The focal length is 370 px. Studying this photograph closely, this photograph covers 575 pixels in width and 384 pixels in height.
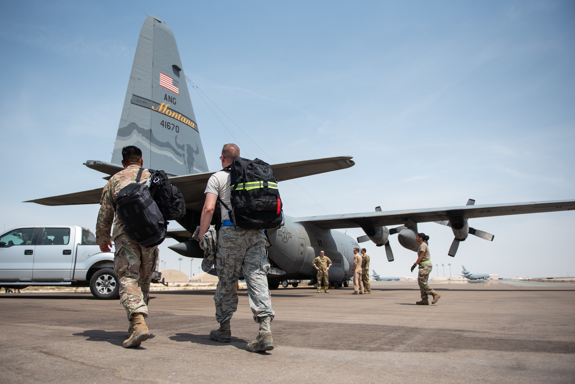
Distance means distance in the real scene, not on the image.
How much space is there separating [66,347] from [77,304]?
228 inches

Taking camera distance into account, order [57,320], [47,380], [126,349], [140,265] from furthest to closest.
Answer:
[57,320], [140,265], [126,349], [47,380]

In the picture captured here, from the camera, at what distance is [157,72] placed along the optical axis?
11125 millimetres

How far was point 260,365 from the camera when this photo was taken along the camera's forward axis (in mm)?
2924

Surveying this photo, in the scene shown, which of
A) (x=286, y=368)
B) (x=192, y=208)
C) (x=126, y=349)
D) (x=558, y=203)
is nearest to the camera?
(x=286, y=368)

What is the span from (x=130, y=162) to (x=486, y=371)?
3.96 m

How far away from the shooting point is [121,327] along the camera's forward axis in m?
4.67

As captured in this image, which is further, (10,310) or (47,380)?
(10,310)

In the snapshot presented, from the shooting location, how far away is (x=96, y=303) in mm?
8664

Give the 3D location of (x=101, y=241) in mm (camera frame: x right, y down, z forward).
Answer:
(-1985, 530, 3965)

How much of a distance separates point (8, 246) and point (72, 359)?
364 inches

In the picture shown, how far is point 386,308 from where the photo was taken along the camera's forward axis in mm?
8047

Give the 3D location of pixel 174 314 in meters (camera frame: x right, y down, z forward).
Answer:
(-1.87, 2.03, 6.17)

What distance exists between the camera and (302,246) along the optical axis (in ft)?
54.2

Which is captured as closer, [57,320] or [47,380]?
[47,380]

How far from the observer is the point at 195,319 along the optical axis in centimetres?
554

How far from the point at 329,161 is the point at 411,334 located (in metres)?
4.70

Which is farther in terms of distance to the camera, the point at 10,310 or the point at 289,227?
the point at 289,227

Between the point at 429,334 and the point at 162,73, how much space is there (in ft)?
33.6

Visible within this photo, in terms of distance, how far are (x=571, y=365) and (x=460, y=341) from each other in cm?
117

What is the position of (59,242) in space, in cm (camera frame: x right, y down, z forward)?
(-627, 137, 1023)

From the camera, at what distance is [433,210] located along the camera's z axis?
16422 mm

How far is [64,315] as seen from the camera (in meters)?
5.82
